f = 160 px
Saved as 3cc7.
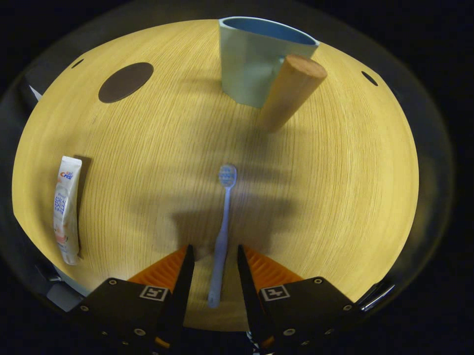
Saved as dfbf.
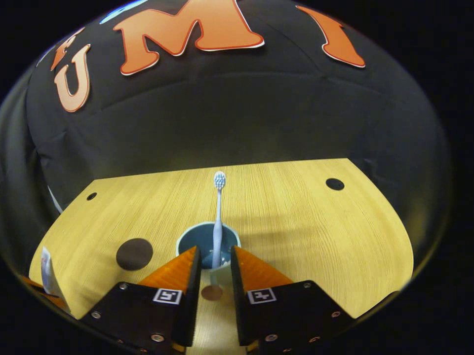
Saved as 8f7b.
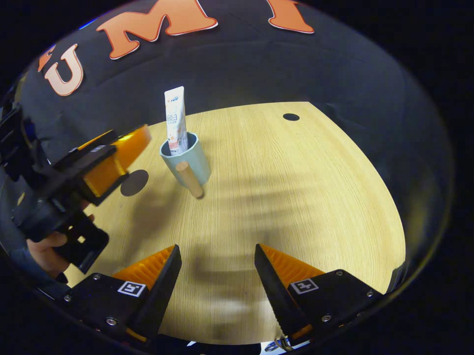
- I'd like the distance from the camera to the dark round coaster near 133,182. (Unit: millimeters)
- About 337 millimetres.
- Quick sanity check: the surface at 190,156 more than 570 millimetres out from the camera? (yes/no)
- No.
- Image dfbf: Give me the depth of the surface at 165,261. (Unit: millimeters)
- About 204 millimetres.
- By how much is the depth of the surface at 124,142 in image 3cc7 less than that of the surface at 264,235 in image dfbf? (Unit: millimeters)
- 114 millimetres.
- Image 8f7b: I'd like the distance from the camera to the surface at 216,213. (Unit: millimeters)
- About 261 millimetres.
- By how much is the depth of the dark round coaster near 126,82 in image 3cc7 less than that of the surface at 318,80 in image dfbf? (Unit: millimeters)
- 137 millimetres.
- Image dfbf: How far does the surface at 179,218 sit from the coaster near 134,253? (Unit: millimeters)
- About 124 millimetres.
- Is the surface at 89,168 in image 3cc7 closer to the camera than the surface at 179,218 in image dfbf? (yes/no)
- Yes.
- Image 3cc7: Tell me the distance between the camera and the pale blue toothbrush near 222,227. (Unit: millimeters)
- About 130 millimetres.
